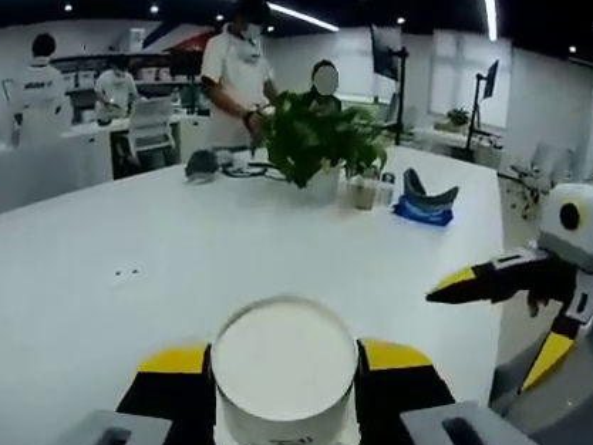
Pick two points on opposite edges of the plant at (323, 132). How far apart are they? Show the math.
Physical size ≈ 31.0 cm
Edge pixels: (267, 146), (372, 121)
Size in pixels = √((372 − 267)² + (146 − 121)²) = 108 px
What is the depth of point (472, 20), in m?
3.76
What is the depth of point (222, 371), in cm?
8.9
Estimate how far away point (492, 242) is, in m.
0.66
